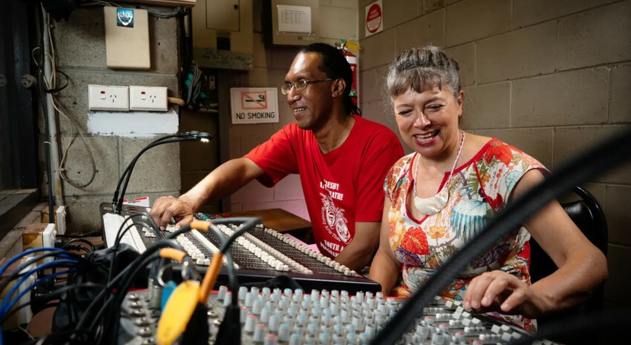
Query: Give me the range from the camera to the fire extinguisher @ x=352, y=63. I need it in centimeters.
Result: 277.7 cm
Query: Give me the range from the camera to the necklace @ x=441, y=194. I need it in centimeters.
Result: 128.1 cm
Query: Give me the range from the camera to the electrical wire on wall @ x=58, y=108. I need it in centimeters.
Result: 174.6 cm
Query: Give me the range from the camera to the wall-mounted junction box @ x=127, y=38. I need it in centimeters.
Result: 177.4 cm
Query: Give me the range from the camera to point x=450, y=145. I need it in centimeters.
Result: 131.6 cm
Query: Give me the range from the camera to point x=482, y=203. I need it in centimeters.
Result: 122.6 cm
